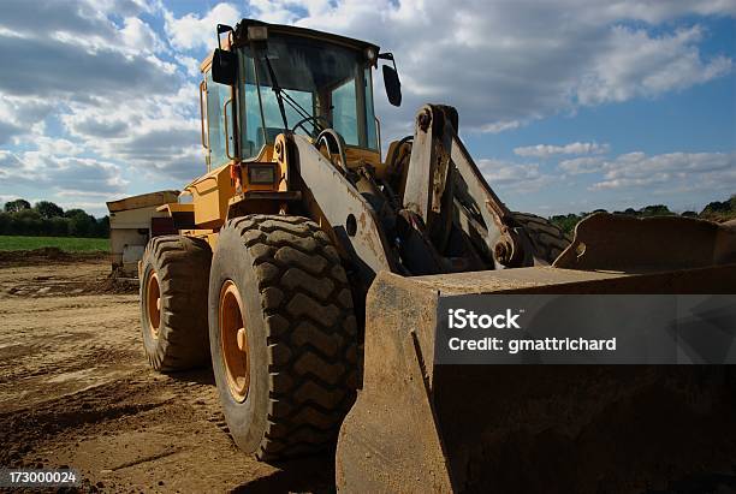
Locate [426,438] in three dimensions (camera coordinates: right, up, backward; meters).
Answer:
(0.18, -0.60, -1.81)

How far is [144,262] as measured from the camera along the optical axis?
6137 millimetres

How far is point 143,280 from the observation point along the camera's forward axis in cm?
617

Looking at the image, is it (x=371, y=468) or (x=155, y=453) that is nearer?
(x=371, y=468)

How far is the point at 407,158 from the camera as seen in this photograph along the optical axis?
484cm

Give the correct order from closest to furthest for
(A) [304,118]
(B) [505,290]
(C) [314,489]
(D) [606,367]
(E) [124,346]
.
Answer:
1. (B) [505,290]
2. (D) [606,367]
3. (C) [314,489]
4. (A) [304,118]
5. (E) [124,346]

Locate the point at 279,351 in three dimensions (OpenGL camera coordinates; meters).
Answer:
(-0.44, -0.52, -2.85)

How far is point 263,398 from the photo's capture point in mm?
2943

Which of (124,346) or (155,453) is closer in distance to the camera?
(155,453)

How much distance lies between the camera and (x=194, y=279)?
538 centimetres

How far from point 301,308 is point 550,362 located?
4.39ft

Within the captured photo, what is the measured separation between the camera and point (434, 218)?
3598 mm

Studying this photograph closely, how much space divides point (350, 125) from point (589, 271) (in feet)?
12.6

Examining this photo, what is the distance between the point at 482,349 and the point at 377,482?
597 mm

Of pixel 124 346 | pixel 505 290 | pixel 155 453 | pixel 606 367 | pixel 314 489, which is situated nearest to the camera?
pixel 505 290

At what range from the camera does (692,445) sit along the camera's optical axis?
7.80 ft

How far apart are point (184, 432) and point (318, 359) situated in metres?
1.63

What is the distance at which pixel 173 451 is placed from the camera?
11.9 ft

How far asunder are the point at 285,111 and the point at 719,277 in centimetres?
365

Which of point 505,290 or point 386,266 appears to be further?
point 386,266

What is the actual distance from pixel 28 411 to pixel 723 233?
4800mm

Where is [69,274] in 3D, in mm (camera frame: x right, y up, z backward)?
(-9746, -902, -18828)

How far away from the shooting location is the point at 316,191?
12.7ft
